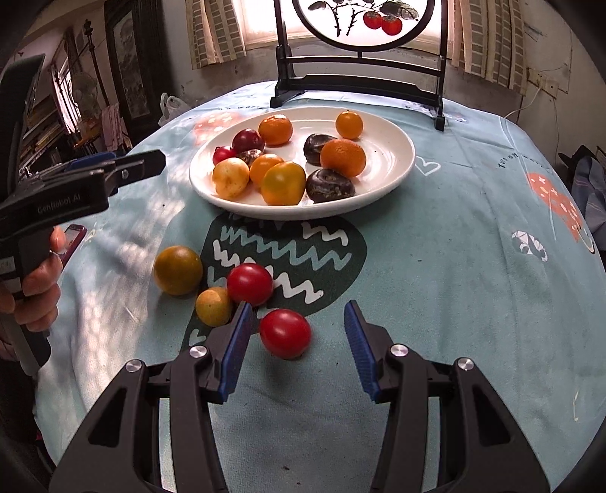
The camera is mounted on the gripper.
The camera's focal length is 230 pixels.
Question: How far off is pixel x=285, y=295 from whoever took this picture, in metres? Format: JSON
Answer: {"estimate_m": 0.162}

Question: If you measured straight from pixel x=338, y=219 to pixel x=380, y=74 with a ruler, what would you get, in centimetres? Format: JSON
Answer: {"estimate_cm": 101.0}

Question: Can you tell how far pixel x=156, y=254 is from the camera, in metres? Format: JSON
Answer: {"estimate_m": 0.195}

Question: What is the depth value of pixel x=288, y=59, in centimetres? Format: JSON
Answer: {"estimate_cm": 39.1}

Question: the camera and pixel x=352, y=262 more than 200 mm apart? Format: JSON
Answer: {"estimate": false}

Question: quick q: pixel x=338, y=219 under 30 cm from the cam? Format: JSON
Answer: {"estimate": true}

